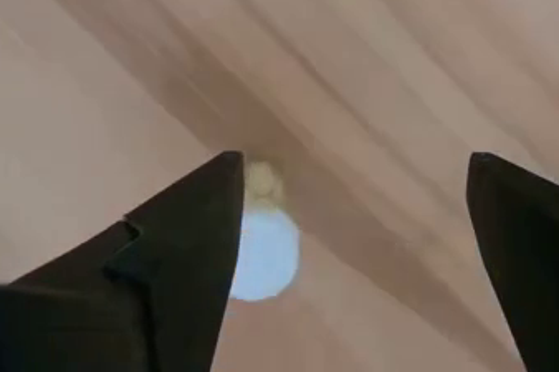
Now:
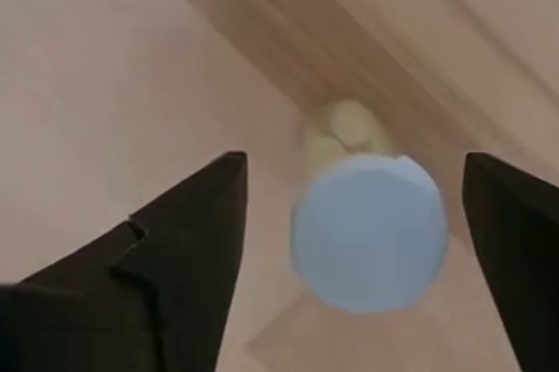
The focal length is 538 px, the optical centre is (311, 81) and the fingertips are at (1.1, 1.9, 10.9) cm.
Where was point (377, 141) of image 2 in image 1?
[277, 193]
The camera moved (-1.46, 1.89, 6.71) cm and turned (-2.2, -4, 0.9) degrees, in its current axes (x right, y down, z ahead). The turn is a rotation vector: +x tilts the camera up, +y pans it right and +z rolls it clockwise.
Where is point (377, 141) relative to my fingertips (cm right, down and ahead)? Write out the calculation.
In image 1: (277, 193)
Lens distortion: small
With the camera's turn undone = (277, 193) rotated by (2.2, 4, -0.9) degrees = (316, 172)
Parallax in x = 316 - 377 = -61 px
Pixels from centre = 316 - 311 = 5 px
Depth = (focal length × move right - pixels from centre × move ahead) / parallax = (538 × (-1.46) - 5 × 6.71) / (-61) = (-785.48 - 33.55) / (-61) = -819.03 / (-61) = 13.4 cm
Right of the camera = (x - centre x) × depth / focal length = (377 - 311) × 13.4 / 538 = 1.6 cm
Down from the camera = (y - centre y) × depth / focal length = (141 - 81) × 13.4 / 538 = 1.5 cm
Offset = (right, down, depth) - fingertips = (1.6, 1.5, 13.4) - (1.1, 1.9, 10.9) = (0.5, -0.4, 2.5) cm
Between the fingers? no
